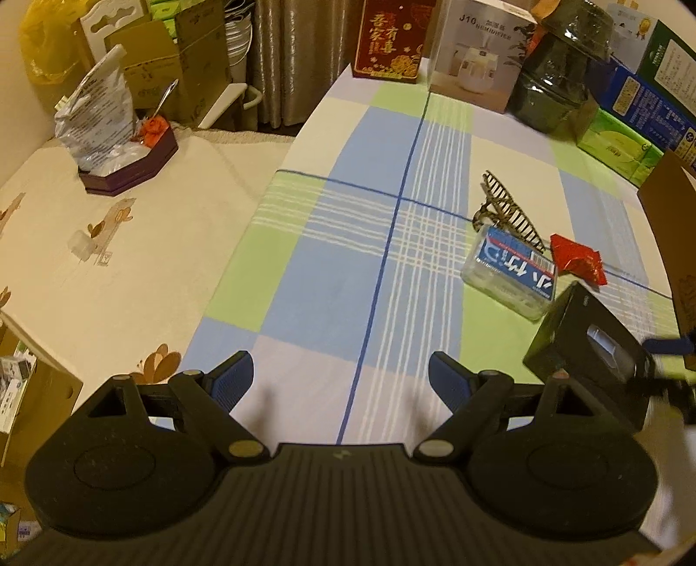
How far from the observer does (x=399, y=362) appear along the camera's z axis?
22.5 cm

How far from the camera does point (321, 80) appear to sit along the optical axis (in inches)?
56.01

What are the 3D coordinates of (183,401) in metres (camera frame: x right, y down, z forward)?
(-0.043, 0.034, 0.076)

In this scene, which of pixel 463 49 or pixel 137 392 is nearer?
pixel 137 392

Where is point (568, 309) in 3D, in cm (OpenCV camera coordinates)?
(17.9, 2.6, 20.8)

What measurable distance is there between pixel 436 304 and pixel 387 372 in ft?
0.238

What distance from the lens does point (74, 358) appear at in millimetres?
447

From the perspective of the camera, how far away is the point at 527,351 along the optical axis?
0.235 m

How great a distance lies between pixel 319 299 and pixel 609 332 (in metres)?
0.246

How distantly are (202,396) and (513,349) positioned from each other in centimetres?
24.0

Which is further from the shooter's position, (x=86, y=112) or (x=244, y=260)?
(x=86, y=112)

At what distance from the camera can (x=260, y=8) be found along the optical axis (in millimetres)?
1033

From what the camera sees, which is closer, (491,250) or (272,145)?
(491,250)

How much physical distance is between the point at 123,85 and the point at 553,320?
3.446 ft

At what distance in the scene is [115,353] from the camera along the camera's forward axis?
1.533 ft

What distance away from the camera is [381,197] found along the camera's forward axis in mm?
314

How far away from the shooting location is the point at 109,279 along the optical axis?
0.544 meters
